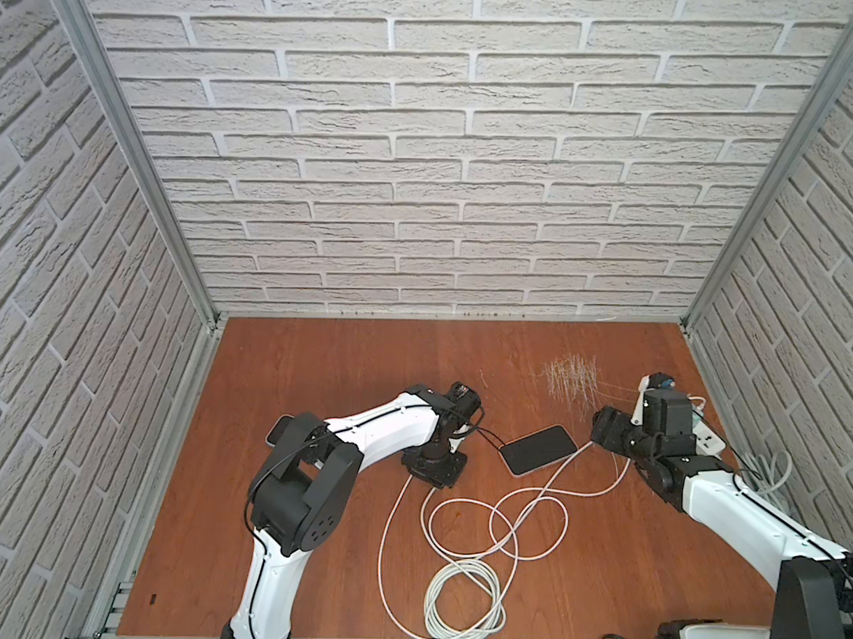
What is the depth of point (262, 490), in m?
0.555
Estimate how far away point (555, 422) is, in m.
1.049
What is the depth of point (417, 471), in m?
0.865
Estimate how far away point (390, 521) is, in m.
0.908
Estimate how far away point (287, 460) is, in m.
0.553
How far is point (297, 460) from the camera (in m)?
0.588
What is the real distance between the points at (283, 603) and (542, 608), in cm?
42.9
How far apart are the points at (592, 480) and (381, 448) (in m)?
0.518
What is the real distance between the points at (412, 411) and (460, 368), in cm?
47.6
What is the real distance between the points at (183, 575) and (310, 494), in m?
0.477
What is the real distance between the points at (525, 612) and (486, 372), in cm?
49.5
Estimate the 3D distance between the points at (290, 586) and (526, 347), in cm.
76.8
